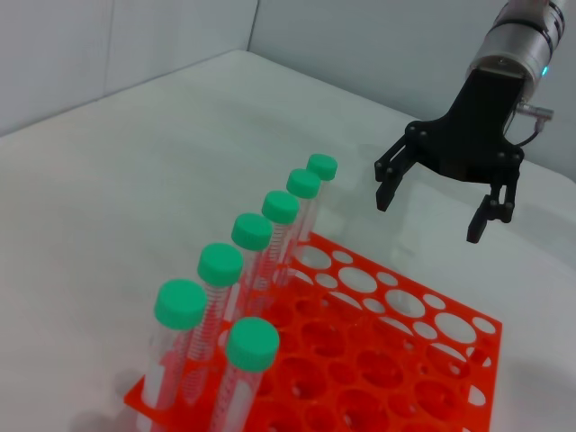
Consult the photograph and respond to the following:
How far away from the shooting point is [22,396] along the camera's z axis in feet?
0.993

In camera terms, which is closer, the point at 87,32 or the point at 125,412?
the point at 125,412

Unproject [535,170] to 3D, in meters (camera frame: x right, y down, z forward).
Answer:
(0.382, -0.072, 0.837)

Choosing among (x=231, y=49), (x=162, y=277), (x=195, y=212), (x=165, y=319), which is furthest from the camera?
(x=231, y=49)

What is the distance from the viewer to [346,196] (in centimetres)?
59.9

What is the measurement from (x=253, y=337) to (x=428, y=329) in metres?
0.187

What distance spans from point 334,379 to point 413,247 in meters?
0.272

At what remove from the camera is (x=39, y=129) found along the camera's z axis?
0.535 meters

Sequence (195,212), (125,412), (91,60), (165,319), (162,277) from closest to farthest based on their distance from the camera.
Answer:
(165,319) < (125,412) < (162,277) < (195,212) < (91,60)

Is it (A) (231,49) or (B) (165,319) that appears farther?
(A) (231,49)

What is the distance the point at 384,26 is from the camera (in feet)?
2.773

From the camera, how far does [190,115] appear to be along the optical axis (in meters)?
0.655

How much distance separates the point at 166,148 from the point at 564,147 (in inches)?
24.16

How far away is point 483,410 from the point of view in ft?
1.013

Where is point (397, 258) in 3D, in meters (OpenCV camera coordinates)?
(0.110, 0.039, 0.525)

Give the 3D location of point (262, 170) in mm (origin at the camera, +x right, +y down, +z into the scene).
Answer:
(-21, -52, 595)

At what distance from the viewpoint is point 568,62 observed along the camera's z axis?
789 mm

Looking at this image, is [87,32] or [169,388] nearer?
[169,388]

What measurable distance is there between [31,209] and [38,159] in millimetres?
77

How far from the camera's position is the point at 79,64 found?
1.857 ft

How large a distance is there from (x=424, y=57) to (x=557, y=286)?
0.428m

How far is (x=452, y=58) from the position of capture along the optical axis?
32.88 inches

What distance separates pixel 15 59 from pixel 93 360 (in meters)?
0.296
